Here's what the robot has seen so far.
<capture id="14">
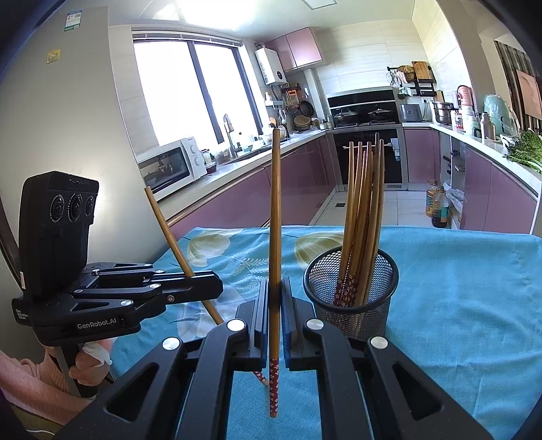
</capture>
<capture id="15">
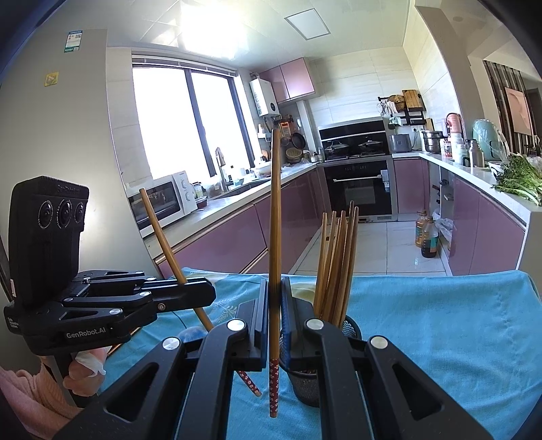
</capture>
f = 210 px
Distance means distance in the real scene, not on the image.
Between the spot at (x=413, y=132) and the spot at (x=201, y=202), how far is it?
8.5 ft

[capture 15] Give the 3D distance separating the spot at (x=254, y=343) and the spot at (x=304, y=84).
9.5 ft

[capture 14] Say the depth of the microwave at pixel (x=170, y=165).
3.0 ft

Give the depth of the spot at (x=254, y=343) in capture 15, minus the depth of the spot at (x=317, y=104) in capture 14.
-7.6 ft

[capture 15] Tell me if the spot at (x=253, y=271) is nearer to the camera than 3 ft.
No

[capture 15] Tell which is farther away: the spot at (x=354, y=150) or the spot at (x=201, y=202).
The spot at (x=354, y=150)

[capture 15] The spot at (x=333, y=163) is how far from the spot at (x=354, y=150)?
1.2 ft

